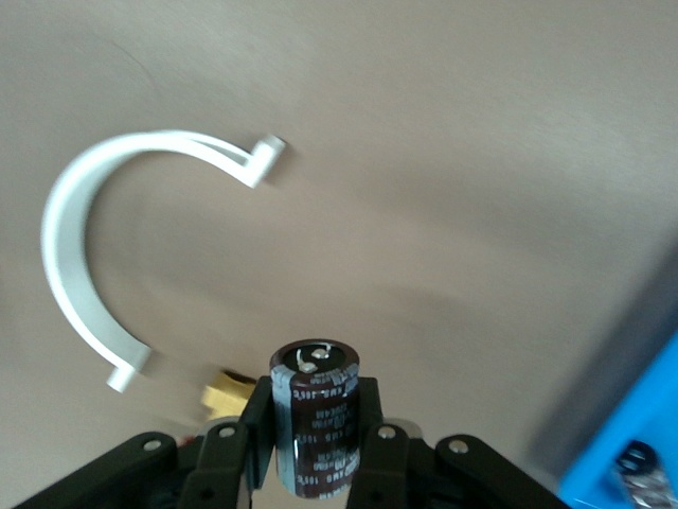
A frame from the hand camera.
Estimate, in the real 3D scene, the distance from the electrolytic capacitor located at (316, 414) to point (565, 92). Roughly is fine. 211 mm.
Estimate, in the real 3D scene, the distance from point (445, 233) to point (348, 137). Roughly is fine. 82 mm.
Estimate, in the real 3D scene, the distance from point (631, 141) to point (498, 130). Roughly is fine. 74 mm.
Estimate, in the real 3D scene, the distance from point (649, 321) to point (481, 133). Roughly is fine. 165 mm.
The electrolytic capacitor located at (316, 414) is how far from the camera? Roughly is fine. 125 mm.
Let me know the depth of point (631, 141). Roughly is fine. 227 mm.
Point (649, 321) farther than point (565, 92) by? Roughly is fine. 40 mm.
How far is point (481, 133) from where the picture was taken? Roughly is fine. 230 mm.
